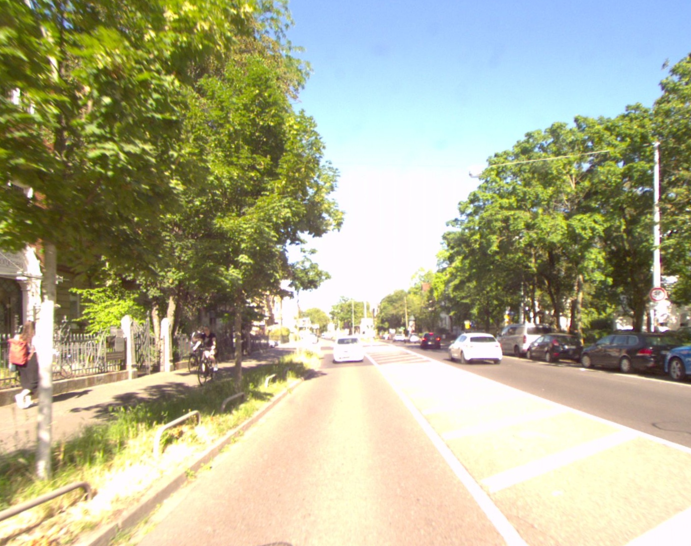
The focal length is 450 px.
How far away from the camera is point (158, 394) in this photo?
37.9 feet

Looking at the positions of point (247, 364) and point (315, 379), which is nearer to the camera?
point (315, 379)

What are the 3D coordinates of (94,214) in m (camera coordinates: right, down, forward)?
(-2.30, -0.51, 4.34)

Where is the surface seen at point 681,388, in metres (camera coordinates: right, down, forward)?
(9.83, 3.38, 12.70)

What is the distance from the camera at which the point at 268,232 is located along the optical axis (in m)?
9.56

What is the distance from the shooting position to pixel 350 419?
29.3 ft

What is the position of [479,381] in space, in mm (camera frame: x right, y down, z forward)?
(4637, 3740, 15198)

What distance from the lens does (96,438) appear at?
6.08 meters

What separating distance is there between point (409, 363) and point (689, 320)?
185 ft

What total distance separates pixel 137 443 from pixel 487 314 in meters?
53.1

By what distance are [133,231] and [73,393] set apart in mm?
7997

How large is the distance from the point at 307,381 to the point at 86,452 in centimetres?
1134

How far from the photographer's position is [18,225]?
3.64 metres

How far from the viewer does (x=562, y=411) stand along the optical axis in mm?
9313

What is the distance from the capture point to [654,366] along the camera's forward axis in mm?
14386

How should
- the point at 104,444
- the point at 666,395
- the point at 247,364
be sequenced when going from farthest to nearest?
the point at 247,364
the point at 666,395
the point at 104,444

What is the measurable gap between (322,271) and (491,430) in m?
16.4

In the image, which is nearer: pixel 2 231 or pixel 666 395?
pixel 2 231

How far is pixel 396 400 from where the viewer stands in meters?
11.4

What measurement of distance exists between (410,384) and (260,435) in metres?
8.01

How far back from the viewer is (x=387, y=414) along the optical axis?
941 centimetres

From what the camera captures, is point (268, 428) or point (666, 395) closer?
point (268, 428)

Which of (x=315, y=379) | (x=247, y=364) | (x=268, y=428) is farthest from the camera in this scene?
(x=247, y=364)
